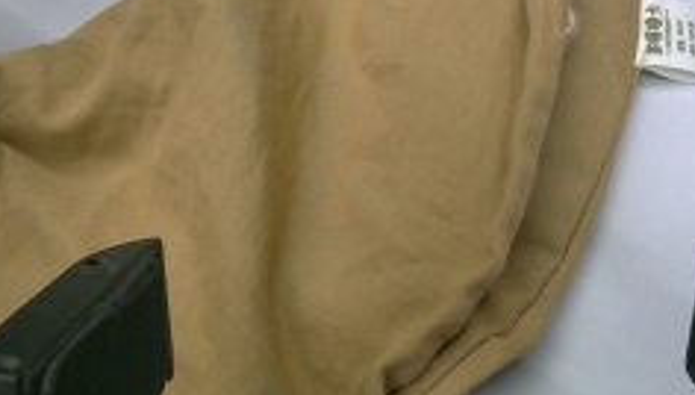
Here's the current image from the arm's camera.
**Estimate the real-world distance between the point at (664,142) and the point at (584,86). Give it in cm.**
2.3 centimeters

**Measure the point at (449,384) to the point at (505,196), straight line. Give it in cm.**
4.0 centimeters

**i need the depth for the point at (449,384)
Give it in cm.**
12.3 centimeters

**How far off is the point at (505,196) from whoever took this picture in cm?**
13.0 centimeters

**I'm wondering how far the point at (245,337) is from the point at (457,322). Give it in cm.**
4.3 centimeters

